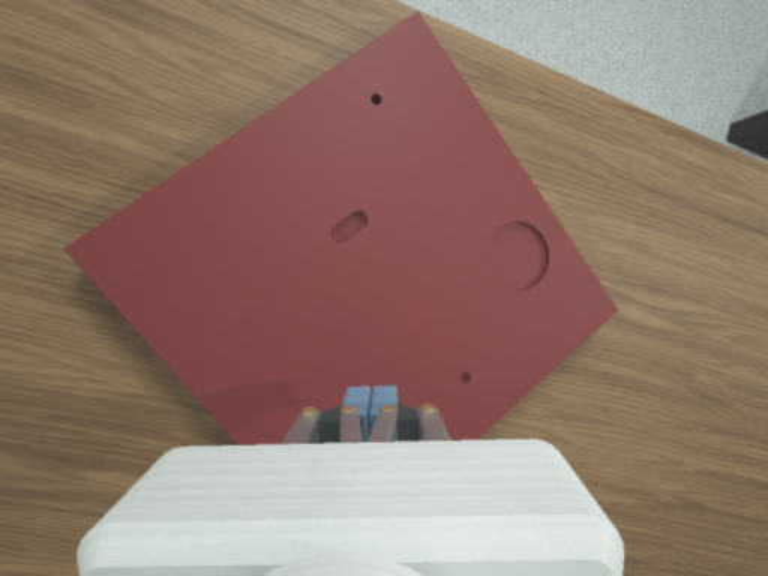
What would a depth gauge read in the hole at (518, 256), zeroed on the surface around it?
0.003 m
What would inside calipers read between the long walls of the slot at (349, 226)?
0.010 m
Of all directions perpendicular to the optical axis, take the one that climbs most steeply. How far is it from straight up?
78 degrees
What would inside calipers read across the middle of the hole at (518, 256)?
0.040 m
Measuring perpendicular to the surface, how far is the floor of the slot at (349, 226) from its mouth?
0.004 m
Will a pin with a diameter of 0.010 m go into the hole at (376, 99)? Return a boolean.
false
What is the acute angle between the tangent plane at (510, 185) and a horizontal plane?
0 degrees
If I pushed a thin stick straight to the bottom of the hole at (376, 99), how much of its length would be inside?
0.009 m
